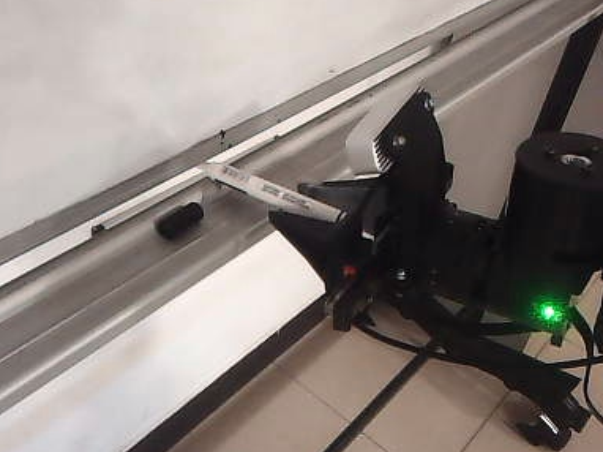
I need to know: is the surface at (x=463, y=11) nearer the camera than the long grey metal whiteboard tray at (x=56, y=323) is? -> no
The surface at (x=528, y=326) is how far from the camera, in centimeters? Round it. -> Close to 42 centimeters.
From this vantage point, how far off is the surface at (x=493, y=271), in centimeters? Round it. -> Looks like 42 centimeters.
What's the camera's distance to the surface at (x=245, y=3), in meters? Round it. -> Roughly 0.47 meters.
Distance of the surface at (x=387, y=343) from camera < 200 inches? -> yes
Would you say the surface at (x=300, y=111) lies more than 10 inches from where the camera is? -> yes
